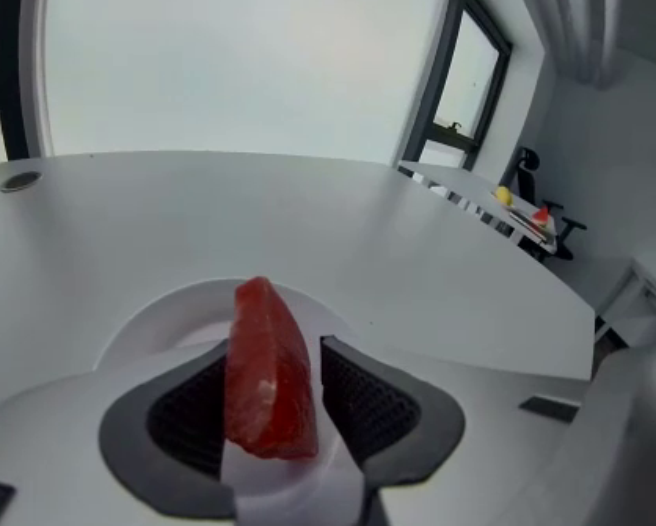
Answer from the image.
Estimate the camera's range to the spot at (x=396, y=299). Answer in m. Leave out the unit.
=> 0.245
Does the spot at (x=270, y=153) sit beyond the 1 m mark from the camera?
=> No.
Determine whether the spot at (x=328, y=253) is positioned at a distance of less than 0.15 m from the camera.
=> No.
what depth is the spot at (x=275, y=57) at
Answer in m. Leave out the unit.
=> 0.587
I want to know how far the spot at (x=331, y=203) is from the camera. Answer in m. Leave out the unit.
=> 0.364
